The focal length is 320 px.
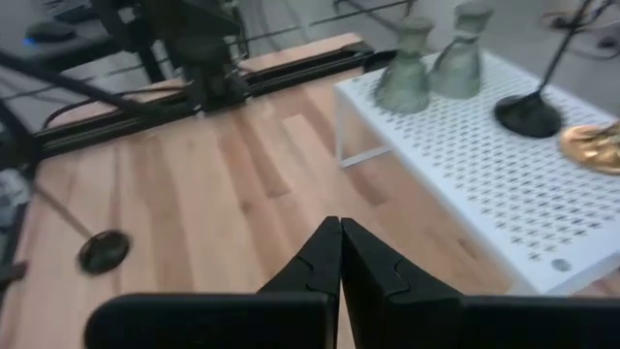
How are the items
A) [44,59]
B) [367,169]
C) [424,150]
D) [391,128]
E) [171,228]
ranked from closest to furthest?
1. [424,150]
2. [391,128]
3. [171,228]
4. [367,169]
5. [44,59]

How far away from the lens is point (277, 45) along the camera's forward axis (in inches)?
112.90

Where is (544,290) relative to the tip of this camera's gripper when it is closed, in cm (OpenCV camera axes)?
(15.5, 6.2, 11.2)

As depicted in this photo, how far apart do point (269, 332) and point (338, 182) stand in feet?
1.575

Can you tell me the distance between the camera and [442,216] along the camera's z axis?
45.3cm

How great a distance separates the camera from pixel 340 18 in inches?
126.33

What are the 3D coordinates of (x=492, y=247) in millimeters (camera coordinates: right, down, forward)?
(144, 56, 249)

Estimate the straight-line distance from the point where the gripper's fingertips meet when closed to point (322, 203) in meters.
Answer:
0.378

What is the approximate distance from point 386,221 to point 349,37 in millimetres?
593

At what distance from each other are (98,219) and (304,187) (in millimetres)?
329

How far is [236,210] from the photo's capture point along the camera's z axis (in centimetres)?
48.7

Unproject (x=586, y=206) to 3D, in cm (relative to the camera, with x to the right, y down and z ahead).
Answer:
(23.3, 2.6, 26.5)

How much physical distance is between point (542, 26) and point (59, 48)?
3.424 m

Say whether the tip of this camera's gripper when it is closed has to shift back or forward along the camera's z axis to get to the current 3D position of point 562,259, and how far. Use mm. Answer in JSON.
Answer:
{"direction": "forward", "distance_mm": 126}

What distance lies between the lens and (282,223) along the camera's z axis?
0.465 m

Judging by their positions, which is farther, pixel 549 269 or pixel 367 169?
pixel 367 169

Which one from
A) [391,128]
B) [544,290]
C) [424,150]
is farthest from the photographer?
[391,128]

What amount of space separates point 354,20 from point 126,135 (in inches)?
118.85

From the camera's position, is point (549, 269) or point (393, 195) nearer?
point (549, 269)

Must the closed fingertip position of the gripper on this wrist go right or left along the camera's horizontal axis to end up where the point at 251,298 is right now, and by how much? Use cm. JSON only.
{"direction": "left", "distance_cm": 1.7}

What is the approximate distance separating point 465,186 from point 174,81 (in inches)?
27.92

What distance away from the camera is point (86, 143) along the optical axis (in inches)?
24.47

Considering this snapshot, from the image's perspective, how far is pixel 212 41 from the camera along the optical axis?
575mm

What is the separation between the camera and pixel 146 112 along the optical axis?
635mm

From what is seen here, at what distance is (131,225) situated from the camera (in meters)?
0.482

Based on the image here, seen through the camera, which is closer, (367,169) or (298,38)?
(367,169)

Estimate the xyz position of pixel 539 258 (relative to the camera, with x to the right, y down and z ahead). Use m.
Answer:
(0.173, 0.062, 0.237)
